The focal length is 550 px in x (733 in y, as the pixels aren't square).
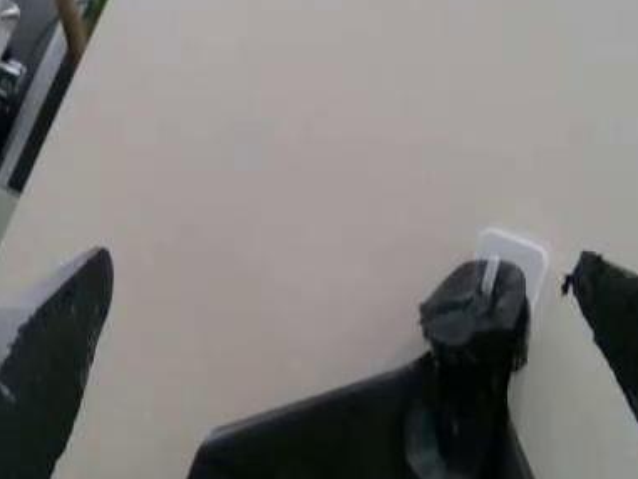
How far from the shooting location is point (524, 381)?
370 mm

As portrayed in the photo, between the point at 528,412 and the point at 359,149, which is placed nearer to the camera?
the point at 528,412

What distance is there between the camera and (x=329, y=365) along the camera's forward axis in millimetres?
434

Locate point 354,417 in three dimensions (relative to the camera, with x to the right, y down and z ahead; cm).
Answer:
(2.4, 9.4, 38.1)

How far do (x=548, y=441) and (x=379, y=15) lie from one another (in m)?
0.317

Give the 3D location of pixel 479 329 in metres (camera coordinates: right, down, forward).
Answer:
(0.098, 0.042, 0.341)

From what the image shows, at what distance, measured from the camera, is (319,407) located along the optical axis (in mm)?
383

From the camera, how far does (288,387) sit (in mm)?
442

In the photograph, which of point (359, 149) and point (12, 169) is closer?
point (359, 149)

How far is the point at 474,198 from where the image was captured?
426mm

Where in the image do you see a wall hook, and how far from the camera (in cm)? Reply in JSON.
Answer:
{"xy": [521, 253], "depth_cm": 39.4}

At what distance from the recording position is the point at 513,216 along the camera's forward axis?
16.08 inches

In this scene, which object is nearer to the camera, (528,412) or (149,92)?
(528,412)

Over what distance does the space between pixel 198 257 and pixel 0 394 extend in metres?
0.456

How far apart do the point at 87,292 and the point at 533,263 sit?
0.344 meters

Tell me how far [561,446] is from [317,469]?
15.8 centimetres

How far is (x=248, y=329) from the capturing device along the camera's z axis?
0.476 m

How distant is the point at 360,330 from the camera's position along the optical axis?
1.416ft
